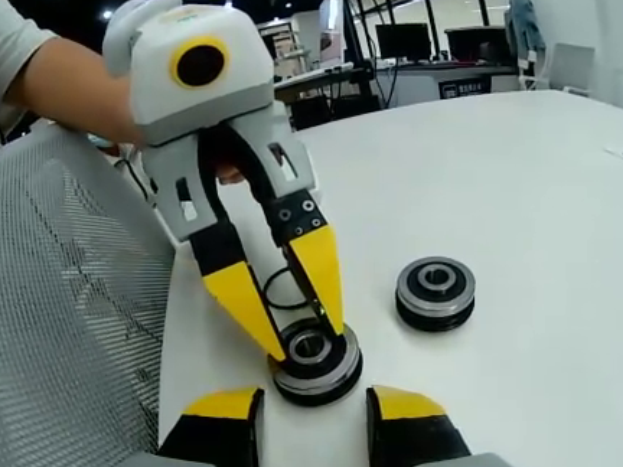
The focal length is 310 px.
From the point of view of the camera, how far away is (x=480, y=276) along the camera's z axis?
0.167 m

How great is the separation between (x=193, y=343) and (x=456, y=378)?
5.94 inches

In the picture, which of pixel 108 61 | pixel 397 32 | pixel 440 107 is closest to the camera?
pixel 108 61

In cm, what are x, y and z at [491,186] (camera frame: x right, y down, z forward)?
(17.4, -4.7, 25.8)

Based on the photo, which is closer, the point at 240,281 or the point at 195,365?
the point at 240,281

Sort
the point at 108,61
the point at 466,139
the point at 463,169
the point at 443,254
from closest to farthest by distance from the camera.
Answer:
the point at 108,61
the point at 443,254
the point at 463,169
the point at 466,139

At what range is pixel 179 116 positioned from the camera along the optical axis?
13.8 centimetres

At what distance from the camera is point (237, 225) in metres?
0.301

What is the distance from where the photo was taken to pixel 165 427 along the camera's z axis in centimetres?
12.1

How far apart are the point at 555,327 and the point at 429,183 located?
0.649 ft

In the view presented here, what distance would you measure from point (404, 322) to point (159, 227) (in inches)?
10.68

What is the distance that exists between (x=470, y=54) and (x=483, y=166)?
9.176 ft

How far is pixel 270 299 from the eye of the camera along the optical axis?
0.196 metres

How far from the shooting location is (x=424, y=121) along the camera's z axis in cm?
50.7

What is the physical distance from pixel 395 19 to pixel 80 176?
4.822 metres

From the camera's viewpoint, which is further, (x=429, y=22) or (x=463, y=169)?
(x=429, y=22)

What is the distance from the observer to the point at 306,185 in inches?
5.94

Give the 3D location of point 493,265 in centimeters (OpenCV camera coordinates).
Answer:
(11.7, 2.0, 17.1)

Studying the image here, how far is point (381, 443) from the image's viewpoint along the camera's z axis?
0.072 metres

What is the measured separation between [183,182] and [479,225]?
206 millimetres

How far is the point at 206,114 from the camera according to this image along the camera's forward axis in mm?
146

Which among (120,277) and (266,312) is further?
(120,277)

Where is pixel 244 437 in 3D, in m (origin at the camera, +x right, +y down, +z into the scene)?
(-0.019, 0.059, 0.073)
